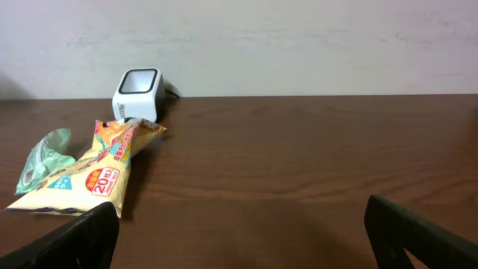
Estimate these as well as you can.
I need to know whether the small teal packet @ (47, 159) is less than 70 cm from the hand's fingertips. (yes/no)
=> yes
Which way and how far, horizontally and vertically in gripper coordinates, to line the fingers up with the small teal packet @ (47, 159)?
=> left 27.3 cm / down 10.6 cm
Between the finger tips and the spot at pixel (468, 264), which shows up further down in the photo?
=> the spot at pixel (468, 264)
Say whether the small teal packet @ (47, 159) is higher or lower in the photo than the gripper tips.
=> higher
